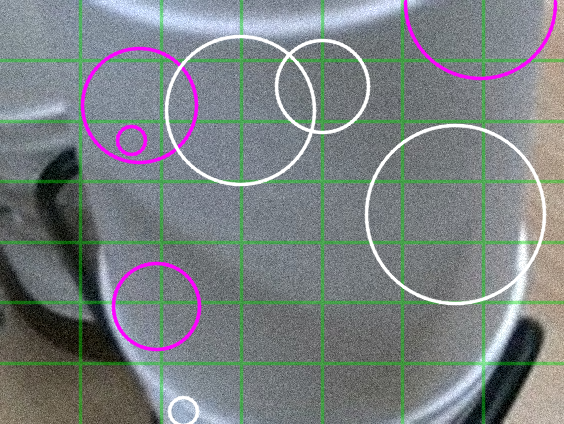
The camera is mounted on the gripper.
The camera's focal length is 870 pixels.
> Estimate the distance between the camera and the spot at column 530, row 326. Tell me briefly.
Maybe 7.6 inches.
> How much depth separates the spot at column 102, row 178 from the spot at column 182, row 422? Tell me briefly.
Looks like 2.1 inches.
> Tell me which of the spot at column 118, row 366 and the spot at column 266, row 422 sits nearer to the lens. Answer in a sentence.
The spot at column 266, row 422 is nearer the lens.
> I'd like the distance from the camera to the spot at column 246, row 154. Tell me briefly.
Depth: 4.3 inches.
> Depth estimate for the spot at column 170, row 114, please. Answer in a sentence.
I'd say 4.2 inches.
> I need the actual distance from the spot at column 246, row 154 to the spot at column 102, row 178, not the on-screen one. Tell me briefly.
Around 1.2 inches.
